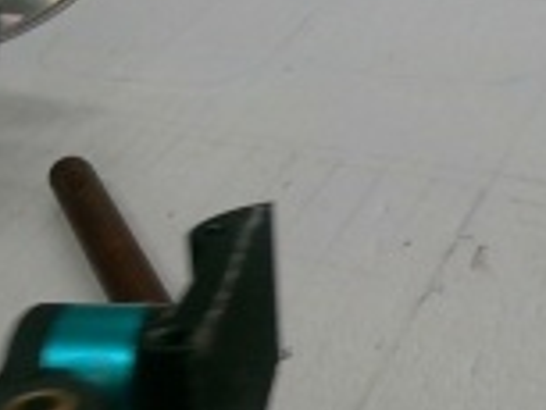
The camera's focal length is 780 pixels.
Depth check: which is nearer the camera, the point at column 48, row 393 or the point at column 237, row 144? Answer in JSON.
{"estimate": "point at column 48, row 393"}
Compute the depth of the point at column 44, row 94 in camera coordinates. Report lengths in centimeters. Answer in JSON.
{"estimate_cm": 39.9}
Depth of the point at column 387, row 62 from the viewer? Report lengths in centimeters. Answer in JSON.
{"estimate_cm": 33.7}
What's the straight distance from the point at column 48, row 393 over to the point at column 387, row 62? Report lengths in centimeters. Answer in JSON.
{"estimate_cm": 28.7}
